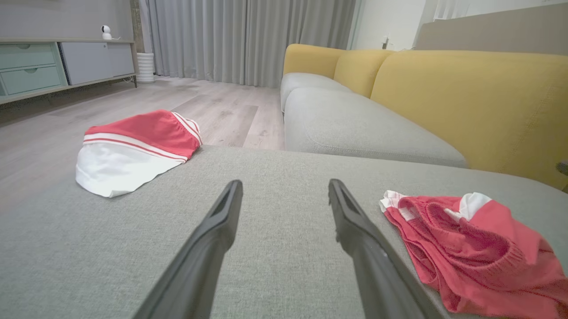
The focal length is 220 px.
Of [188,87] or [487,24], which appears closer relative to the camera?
[487,24]

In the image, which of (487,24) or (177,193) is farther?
(487,24)

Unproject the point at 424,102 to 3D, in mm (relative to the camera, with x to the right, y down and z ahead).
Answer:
(654, -312, 994)

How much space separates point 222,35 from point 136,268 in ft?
12.516

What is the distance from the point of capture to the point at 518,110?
0.591 metres

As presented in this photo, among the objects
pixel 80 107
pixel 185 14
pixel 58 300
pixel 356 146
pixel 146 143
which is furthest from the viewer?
pixel 185 14

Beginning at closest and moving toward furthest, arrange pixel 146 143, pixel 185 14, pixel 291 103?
pixel 146 143 → pixel 291 103 → pixel 185 14

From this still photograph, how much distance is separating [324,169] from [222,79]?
365.2 cm

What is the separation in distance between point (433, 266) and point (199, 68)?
13.108 feet

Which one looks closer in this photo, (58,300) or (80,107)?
(58,300)

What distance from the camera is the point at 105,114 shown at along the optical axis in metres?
1.628

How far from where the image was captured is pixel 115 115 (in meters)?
1.621

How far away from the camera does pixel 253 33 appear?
127.87 inches

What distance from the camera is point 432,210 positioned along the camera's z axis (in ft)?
0.834

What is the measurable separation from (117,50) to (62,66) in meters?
0.695

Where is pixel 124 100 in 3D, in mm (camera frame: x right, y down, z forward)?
(-1500, -641, 1985)

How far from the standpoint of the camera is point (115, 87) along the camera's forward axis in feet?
7.893

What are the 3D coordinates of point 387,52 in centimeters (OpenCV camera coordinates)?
(74.9, -85.3, 155.1)

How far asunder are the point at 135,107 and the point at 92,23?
1248 mm

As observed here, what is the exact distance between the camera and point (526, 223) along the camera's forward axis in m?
0.307

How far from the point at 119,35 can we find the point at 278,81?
218.1cm

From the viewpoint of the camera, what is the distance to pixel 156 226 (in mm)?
239

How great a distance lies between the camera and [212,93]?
105.94 inches
